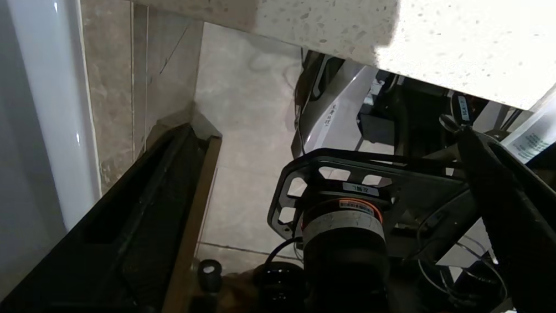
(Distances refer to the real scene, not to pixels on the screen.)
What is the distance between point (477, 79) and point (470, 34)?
0.101ft

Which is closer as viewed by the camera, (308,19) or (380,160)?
(308,19)

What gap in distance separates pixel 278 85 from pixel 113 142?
62.3cm

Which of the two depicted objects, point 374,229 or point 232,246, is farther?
point 232,246

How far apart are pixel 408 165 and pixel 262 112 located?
808mm

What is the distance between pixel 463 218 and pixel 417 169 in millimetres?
101

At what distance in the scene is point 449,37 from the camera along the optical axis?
19.3 cm

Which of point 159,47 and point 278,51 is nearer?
point 159,47

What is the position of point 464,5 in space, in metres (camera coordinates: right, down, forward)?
(0.097, -0.079, 0.182)

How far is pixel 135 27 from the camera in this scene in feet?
1.437

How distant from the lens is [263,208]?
1.415 m

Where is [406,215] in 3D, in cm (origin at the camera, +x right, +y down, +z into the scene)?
(14.8, 6.7, 40.6)

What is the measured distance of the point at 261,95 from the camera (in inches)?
43.40

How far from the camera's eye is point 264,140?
3.972 feet

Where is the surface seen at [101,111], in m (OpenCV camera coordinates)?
(-0.236, -0.061, 0.498)

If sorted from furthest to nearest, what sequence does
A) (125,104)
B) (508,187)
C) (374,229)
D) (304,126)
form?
(304,126) > (125,104) > (374,229) > (508,187)

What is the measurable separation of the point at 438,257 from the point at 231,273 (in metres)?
1.336

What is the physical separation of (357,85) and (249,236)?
0.880 meters

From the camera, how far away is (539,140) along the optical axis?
0.721 ft

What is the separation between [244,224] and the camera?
1.472 m

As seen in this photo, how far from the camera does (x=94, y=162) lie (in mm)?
560

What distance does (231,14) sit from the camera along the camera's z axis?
0.635 ft

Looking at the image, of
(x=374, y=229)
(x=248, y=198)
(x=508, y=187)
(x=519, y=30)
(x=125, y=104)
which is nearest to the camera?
(x=508, y=187)
